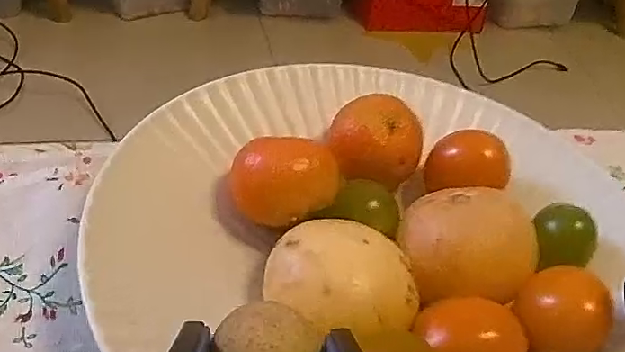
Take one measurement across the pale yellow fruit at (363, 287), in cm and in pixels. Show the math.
Physical size ≈ 4.9 cm
Endpoints: (277, 241), (416, 315)
Size in the image = sqrt((416 - 277)^2 + (315 - 241)^2) = 157 px
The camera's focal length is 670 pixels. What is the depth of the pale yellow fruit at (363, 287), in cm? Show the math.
Distance from the camera = focal length * physical size / size in the image = 670 * 4.9 / 157 = 20.9 cm
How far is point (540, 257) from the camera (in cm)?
22.8
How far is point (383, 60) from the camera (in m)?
1.05
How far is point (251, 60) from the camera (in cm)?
100.2
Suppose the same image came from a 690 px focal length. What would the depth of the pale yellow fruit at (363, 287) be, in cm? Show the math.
Distance from the camera = focal length * physical size / size in the image = 690 * 4.9 / 157 = 21.5 cm
